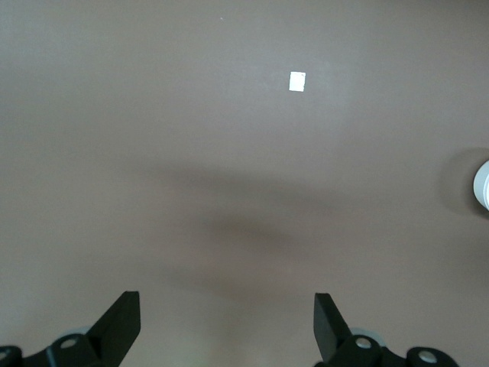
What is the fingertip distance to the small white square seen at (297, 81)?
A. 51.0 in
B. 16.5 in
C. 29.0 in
B
